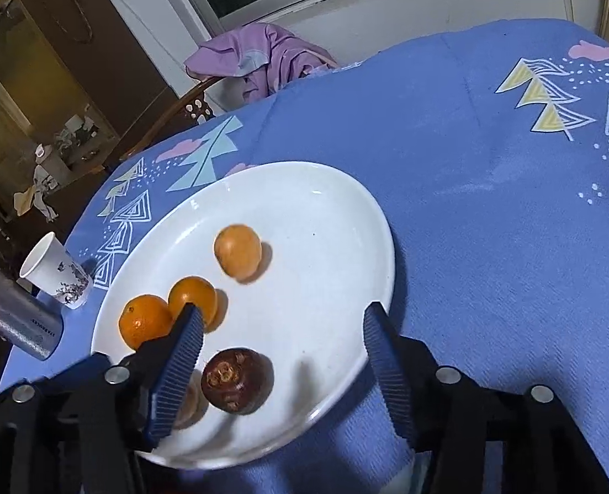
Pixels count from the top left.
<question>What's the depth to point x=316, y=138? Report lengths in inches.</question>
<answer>approx. 13.7 in</answer>
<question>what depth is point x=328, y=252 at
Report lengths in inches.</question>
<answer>approx. 9.6 in</answer>
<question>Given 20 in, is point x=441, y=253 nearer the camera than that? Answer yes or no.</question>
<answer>yes</answer>
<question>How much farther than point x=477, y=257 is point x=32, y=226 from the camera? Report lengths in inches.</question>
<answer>approx. 40.9 in</answer>
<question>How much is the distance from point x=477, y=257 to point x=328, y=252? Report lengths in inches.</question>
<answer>approx. 4.1 in</answer>
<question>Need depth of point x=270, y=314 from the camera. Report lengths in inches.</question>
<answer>approx. 9.2 in</answer>
